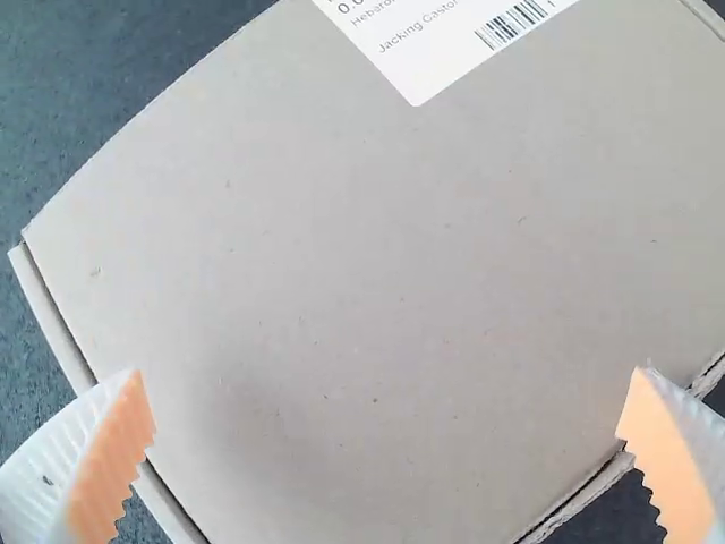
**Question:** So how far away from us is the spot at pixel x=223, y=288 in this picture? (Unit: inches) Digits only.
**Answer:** 5.0

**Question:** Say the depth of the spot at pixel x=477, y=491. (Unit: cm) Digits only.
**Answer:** 11.5

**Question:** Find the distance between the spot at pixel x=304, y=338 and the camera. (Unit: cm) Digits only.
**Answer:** 12.4

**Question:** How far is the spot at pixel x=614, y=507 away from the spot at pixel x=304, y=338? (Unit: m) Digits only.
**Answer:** 0.125

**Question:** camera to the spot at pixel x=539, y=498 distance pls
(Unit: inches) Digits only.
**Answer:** 4.5

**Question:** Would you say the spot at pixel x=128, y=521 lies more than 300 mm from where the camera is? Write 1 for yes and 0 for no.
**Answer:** 0

